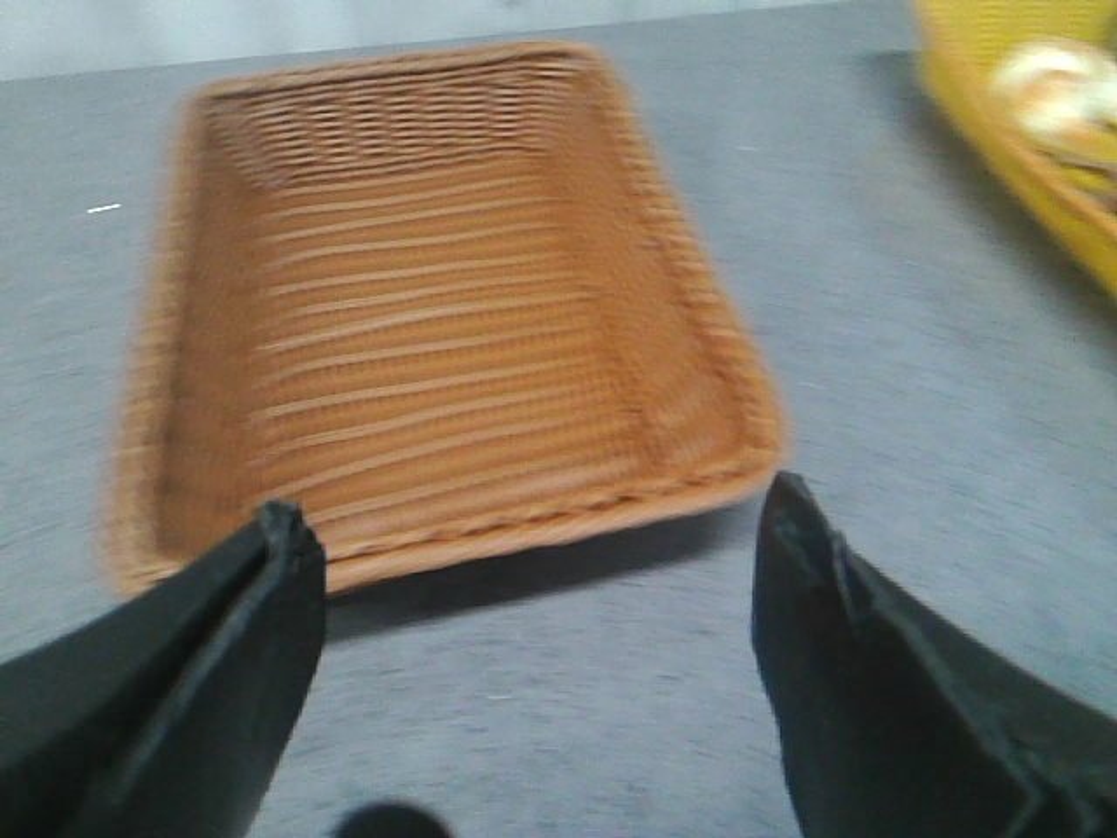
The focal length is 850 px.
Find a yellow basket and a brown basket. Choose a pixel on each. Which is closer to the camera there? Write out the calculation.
Yellow basket: at (983, 27), depth ≈ 59.9 cm
Brown basket: at (440, 323), depth ≈ 43.2 cm
Depths: 43.2 < 59.9
Closer: brown basket
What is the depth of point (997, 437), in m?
0.402
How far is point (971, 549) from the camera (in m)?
0.360
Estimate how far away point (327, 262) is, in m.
0.469
